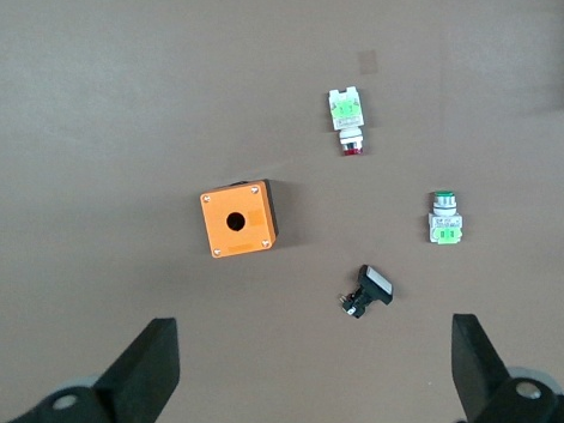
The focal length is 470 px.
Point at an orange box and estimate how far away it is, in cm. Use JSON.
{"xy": [238, 211], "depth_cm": 53.7}
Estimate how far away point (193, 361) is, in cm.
61.1
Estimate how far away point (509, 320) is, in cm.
61.2
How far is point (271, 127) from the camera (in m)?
0.593
